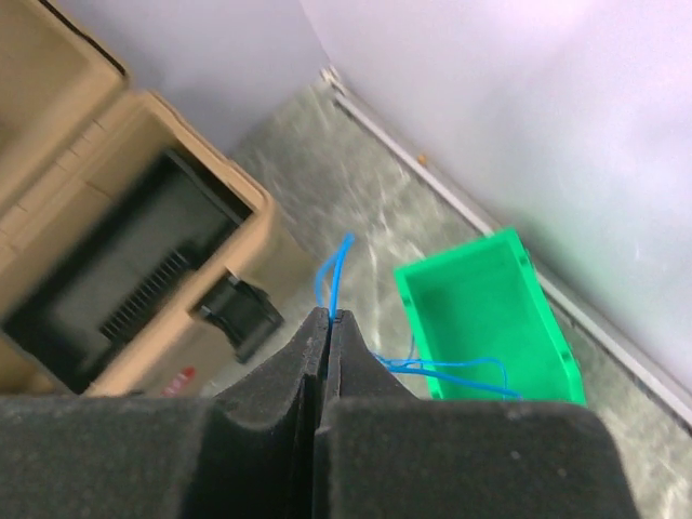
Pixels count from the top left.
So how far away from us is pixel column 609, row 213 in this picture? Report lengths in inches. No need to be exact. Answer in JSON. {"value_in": 13}
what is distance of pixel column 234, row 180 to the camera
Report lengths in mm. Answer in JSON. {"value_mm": 428}
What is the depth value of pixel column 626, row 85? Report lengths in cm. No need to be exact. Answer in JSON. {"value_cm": 23}
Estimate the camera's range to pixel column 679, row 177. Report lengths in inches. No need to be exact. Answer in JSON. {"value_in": 10}
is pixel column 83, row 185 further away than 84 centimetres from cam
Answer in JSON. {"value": false}
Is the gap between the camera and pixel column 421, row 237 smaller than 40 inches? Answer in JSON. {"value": true}
